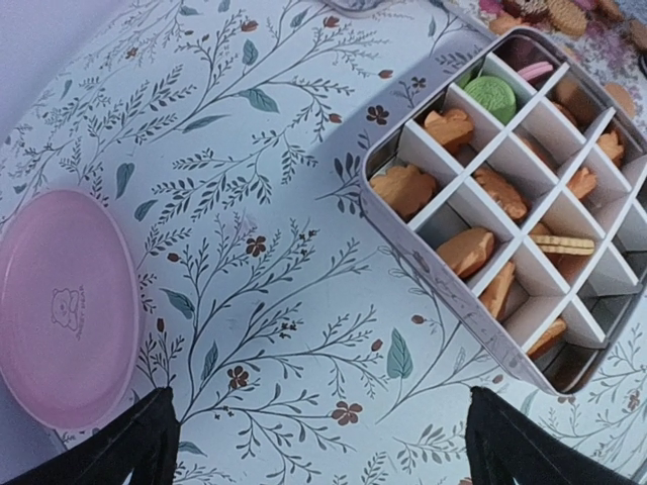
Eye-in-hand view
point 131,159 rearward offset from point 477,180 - 66 mm
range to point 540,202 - 170 mm
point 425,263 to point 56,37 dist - 448 mm
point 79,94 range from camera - 279 mm
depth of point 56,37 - 271 mm
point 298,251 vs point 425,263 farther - Point 298,251
